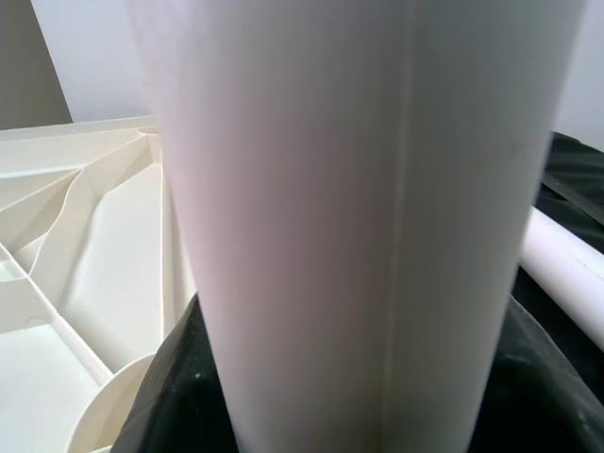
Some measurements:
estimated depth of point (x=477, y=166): 4.8 centimeters.
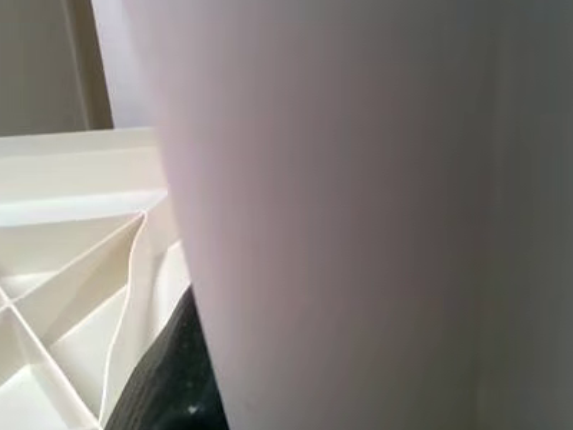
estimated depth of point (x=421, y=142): 4.6 centimeters.
